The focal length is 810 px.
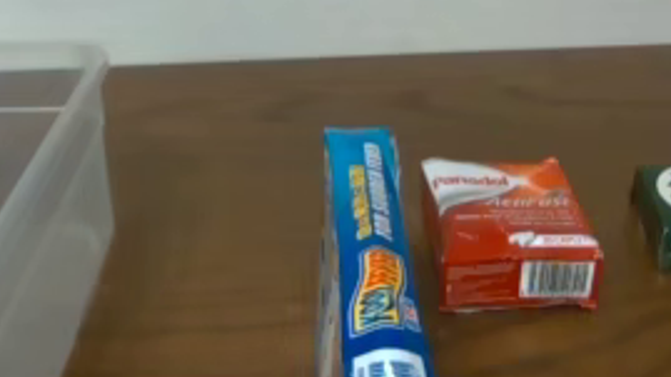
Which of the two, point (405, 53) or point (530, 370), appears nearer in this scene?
point (530, 370)

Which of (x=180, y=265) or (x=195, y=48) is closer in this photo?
(x=180, y=265)

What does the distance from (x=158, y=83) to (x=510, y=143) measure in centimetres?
25.4

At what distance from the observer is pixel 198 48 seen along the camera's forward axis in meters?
0.594

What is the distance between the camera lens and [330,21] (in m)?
0.597

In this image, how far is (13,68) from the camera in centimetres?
39.1

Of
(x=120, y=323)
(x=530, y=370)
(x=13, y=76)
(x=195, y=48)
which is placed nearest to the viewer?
(x=530, y=370)

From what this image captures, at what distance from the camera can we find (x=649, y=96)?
556mm

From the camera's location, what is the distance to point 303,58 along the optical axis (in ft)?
2.022

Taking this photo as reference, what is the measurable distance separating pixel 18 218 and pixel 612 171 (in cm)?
33.6

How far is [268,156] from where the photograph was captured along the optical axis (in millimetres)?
493

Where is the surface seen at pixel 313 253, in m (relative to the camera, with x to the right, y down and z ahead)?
(-0.011, 0.032, 0.408)

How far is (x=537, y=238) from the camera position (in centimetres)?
35.7

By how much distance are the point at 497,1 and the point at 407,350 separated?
0.449 meters

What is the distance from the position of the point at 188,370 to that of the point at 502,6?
1.263 ft

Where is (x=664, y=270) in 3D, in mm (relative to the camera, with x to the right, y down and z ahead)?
(158, 39, 393)

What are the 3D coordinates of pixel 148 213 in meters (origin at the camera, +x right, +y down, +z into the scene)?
(-0.102, 0.013, 0.441)

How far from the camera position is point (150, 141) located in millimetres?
510

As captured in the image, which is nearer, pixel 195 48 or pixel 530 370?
pixel 530 370

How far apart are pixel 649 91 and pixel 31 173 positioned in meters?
0.429

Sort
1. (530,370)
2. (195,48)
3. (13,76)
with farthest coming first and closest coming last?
(195,48), (13,76), (530,370)

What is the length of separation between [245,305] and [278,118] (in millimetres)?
189

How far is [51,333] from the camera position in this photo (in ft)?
1.053
